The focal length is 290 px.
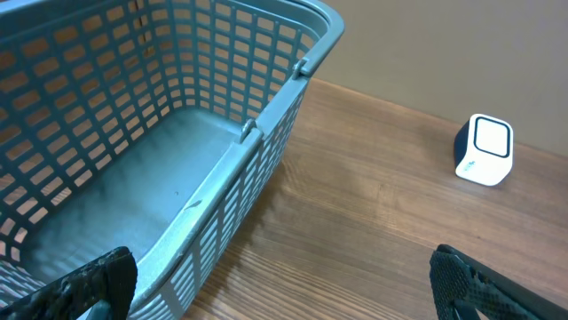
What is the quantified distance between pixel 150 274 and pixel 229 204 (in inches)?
5.40

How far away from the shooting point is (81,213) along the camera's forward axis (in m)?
0.415

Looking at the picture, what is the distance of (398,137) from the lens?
0.653m

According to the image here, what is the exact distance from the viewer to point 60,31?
32.0 cm

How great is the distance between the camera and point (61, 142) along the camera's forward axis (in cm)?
37.2

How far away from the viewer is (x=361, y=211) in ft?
1.671

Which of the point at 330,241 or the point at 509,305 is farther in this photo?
the point at 330,241

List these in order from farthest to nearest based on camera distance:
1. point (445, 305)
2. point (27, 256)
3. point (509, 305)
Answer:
point (27, 256), point (445, 305), point (509, 305)

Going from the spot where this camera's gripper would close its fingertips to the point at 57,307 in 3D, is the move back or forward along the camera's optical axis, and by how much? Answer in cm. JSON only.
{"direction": "back", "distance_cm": 3.2}

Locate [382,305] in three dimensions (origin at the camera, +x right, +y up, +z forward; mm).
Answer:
(141, -208, 410)

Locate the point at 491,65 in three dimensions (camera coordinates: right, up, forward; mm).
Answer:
(438, 202, 603)

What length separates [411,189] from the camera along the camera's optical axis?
0.557 metres

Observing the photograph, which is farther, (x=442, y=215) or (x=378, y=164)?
(x=378, y=164)

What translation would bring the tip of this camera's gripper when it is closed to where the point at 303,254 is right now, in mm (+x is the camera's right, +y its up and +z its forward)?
(31, -111, 348)

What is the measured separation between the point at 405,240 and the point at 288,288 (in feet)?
0.707

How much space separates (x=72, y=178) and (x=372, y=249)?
18.26 inches

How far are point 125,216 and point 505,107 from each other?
0.805 meters

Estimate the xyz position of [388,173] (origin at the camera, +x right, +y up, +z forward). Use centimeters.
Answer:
(20.8, -2.7, 57.7)

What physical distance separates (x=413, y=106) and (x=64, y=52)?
0.704 metres

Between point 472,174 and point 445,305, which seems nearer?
point 445,305

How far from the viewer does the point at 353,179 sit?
1.819 ft

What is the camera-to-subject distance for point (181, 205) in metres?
0.448

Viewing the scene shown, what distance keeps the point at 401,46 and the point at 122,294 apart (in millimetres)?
697

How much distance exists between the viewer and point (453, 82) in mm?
654

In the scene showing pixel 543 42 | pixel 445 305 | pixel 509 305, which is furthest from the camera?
pixel 543 42

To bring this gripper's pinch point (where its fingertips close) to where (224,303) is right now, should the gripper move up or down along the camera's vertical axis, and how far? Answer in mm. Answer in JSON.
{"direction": "down", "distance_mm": 158}

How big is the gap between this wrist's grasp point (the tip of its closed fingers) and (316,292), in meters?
0.353
